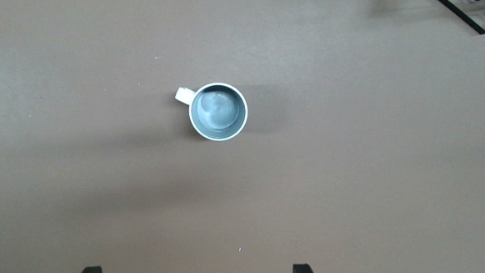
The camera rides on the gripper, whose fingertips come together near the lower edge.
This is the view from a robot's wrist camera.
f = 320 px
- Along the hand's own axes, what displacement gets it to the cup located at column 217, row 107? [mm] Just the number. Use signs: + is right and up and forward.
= +9, +91, +394
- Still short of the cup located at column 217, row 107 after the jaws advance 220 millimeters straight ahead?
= yes
